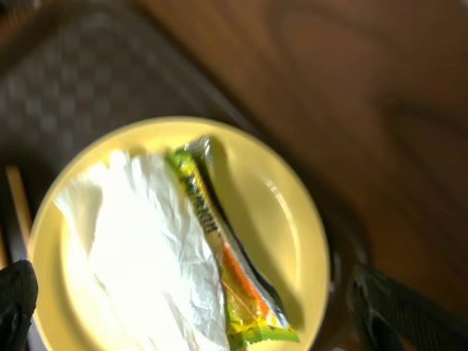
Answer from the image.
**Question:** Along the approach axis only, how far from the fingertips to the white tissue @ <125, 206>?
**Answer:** 10.7 cm

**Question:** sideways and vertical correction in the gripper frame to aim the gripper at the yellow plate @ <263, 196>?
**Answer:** Right 5.0 cm; down 3.2 cm

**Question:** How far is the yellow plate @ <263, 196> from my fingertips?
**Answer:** 13.1 cm

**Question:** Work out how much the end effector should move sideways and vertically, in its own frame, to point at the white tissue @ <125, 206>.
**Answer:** Left 4.2 cm; down 3.4 cm

